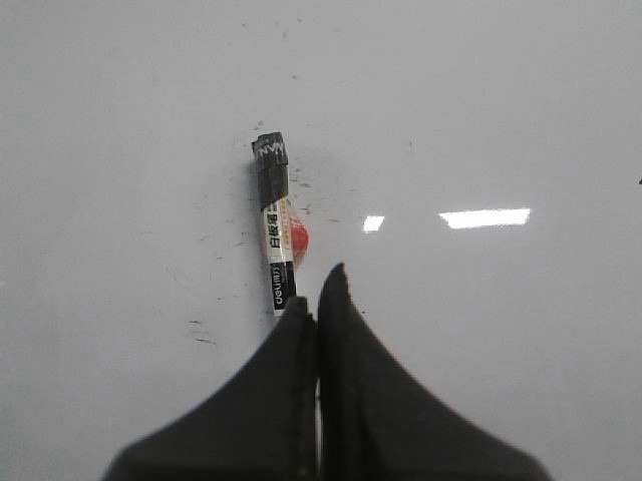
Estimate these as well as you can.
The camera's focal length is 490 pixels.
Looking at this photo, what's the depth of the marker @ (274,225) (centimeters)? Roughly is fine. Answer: Approximately 30 centimeters
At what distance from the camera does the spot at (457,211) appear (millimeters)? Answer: Approximately 326 millimeters
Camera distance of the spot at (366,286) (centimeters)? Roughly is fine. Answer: Approximately 32 centimeters
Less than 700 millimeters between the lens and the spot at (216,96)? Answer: Yes
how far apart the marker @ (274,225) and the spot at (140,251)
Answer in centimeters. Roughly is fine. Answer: Approximately 10 centimeters
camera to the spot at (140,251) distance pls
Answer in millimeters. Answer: Approximately 325 millimeters
